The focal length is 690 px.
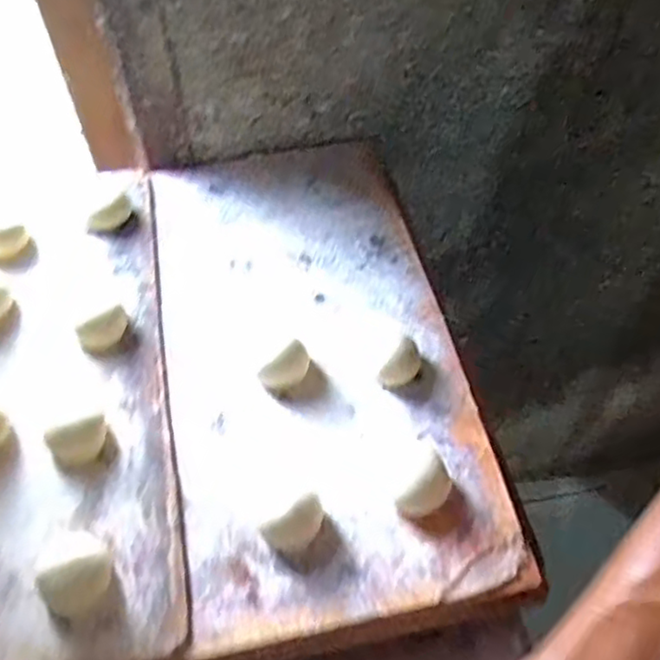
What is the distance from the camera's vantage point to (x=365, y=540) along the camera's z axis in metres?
0.442

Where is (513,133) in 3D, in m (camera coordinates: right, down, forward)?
(0.186, -0.199, 0.706)

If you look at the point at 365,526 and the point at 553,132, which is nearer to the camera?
the point at 365,526

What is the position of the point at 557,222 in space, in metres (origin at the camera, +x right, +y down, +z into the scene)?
(0.255, -0.121, 0.786)

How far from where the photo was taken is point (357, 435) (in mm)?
485

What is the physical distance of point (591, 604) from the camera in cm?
37.3

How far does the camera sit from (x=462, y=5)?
603 mm

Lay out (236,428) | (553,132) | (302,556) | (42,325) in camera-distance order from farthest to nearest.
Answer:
(553,132), (42,325), (236,428), (302,556)

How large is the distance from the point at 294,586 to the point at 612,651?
0.588ft

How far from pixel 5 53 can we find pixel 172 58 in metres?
0.219

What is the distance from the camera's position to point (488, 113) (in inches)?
27.03

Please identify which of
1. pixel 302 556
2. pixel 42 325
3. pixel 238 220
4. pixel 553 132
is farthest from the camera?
pixel 553 132

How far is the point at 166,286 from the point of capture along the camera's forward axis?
57.1cm

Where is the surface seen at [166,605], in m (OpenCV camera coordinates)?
(-0.099, 0.166, 0.417)

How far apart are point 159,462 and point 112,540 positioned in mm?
60

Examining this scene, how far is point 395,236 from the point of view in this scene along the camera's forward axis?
1.948 feet

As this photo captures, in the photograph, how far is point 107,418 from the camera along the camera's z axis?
0.486m

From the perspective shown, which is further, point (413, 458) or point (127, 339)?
point (127, 339)

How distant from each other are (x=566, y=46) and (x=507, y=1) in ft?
0.244

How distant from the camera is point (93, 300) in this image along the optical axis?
1.825 feet

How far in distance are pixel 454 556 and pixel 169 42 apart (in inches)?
17.87

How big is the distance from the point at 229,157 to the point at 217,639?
0.426 meters

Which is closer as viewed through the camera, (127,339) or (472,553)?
(472,553)
